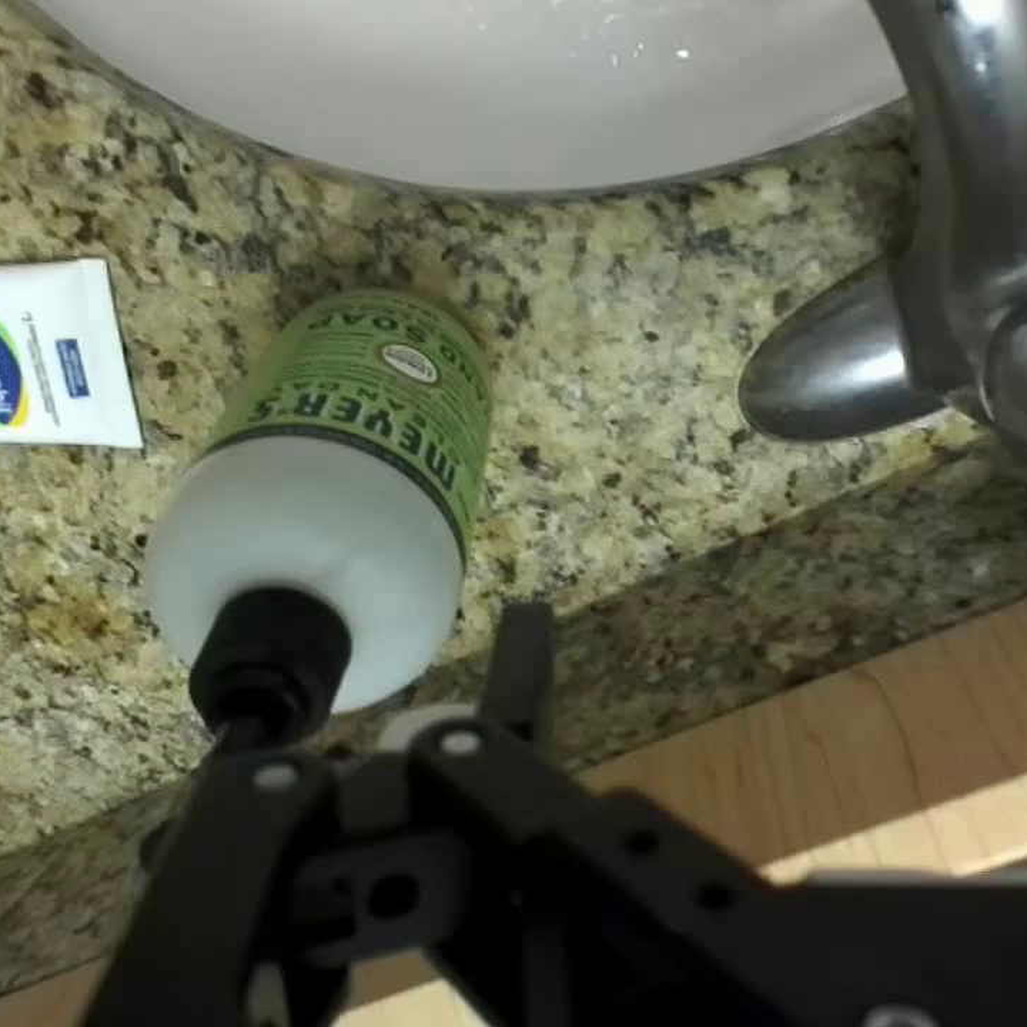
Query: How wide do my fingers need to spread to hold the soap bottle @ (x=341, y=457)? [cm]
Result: About 5.8cm across.
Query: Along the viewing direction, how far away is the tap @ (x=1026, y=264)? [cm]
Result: It's roughly 23.4cm from the lens.
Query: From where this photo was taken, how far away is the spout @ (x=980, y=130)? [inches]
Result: Around 8.5in.
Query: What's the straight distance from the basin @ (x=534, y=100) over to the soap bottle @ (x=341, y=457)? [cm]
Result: It comes to 13.0cm.
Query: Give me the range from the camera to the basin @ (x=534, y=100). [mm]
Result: Around 284mm.
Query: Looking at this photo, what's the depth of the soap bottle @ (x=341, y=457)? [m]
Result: Close to 0.208m.
